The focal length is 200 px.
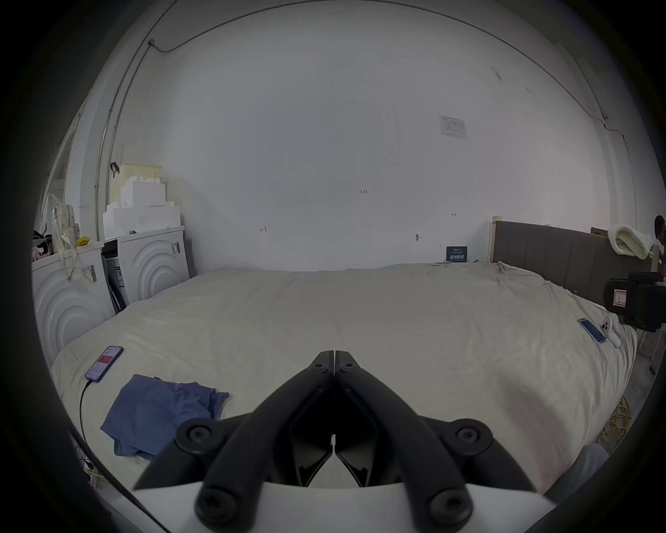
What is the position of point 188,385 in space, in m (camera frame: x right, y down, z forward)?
(-0.235, 0.191, 0.223)

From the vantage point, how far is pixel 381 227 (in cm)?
117.2

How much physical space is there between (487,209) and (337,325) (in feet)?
4.436

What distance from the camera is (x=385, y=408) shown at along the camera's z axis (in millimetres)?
58

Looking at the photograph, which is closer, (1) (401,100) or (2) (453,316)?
(2) (453,316)

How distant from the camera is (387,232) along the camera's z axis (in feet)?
3.857

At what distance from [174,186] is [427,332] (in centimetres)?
185.1

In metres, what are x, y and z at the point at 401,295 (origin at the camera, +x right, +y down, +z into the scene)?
(0.260, 0.108, 0.719)

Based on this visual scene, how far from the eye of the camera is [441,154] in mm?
1031

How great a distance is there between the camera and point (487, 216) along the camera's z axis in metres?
1.101

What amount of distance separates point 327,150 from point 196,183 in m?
0.976

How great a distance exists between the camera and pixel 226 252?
1.250m

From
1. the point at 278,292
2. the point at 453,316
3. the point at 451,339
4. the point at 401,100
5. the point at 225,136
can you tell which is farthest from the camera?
the point at 225,136

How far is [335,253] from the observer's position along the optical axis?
3.996 feet

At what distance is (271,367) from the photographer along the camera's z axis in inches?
14.60

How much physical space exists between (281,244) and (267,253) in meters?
0.115

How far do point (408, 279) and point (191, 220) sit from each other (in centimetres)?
151.4

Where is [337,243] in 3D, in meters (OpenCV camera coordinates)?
(0.026, -0.149, 1.203)

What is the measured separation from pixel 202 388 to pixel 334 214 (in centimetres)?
108.8

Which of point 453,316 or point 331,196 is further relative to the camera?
point 331,196

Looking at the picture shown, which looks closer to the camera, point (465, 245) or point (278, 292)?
point (278, 292)

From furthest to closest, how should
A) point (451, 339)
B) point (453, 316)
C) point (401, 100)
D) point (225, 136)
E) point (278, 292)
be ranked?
point (225, 136) > point (401, 100) > point (278, 292) > point (453, 316) > point (451, 339)

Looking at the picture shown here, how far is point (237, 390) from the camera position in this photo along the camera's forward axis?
0.298 meters
